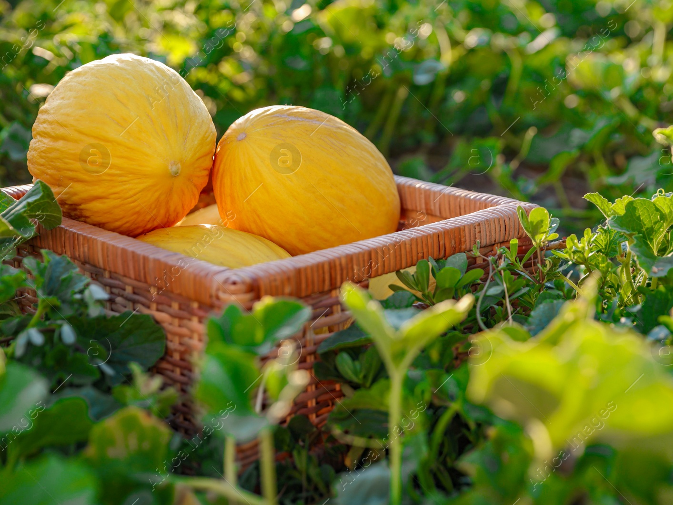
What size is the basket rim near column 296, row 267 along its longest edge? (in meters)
0.43 meters
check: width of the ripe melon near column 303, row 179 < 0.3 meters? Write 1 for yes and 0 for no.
1
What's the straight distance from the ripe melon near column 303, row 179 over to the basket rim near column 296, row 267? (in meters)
0.19 meters
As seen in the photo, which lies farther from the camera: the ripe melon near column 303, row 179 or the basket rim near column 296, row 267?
the ripe melon
